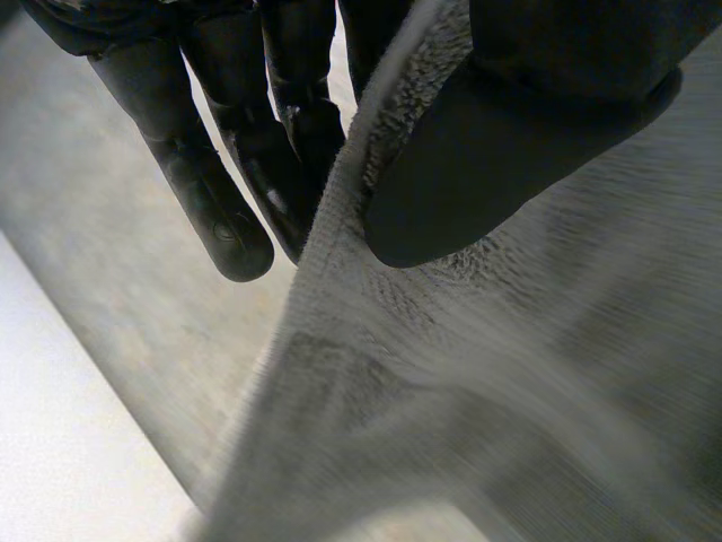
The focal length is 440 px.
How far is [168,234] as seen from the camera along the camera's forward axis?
71.5 centimetres

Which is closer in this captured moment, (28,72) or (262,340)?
(262,340)

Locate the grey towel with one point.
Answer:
[451,385]

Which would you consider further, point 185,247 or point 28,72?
point 28,72

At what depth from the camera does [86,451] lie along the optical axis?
23.79 inches

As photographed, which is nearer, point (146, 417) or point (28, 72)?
point (146, 417)

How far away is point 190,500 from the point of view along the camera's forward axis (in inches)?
23.88

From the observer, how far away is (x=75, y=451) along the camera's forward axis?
0.599 metres

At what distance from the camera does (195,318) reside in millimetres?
664

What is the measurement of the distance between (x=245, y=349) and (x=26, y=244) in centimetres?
50.3

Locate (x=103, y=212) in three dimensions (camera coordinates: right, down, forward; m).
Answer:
(-0.449, -0.108, 0.763)

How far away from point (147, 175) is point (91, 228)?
0.136m

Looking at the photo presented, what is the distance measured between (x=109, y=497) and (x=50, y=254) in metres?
0.444

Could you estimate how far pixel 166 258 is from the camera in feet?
2.314

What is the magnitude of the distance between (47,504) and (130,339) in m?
0.235

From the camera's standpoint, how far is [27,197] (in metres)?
0.821

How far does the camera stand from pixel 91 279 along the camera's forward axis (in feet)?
2.427

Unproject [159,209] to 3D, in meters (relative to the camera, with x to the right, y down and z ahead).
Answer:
(-0.335, -0.108, 0.730)
